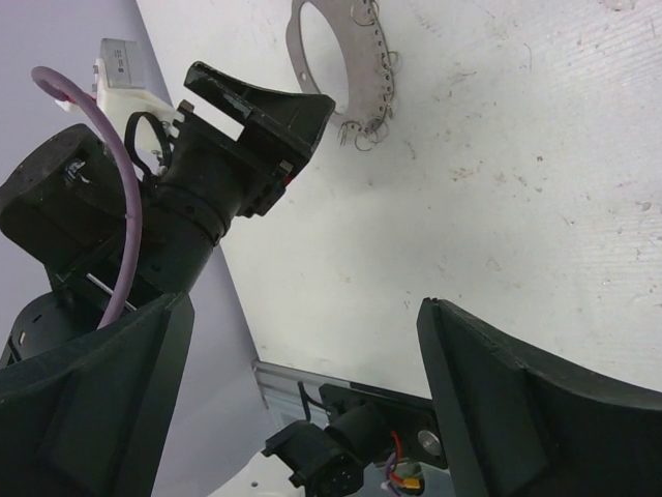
Q1. How far away does point (460, 267) sit from the point where this was shot? Roughly is fine.
A1. ~16 inches

Q2. Which is at less depth: point (472, 259) or point (446, 473)?
A2. point (472, 259)

Q3. Depth of point (470, 201) from the viewer? Roughly is fine.
A3. ~15 inches

Q4. Say the depth of point (360, 222). Roughly is fine.
A4. ~19 inches

Q5. Which of point (19, 466) and point (207, 207) is the camera farther from?
A5. point (207, 207)

Q6. What is the direct line distance between point (360, 222) and point (446, 473)? Roughly is fine.
A6. ~12 inches

Q7. How much is the distance from point (207, 207) to point (460, 267)? Roughly is fine.
A7. ~9 inches

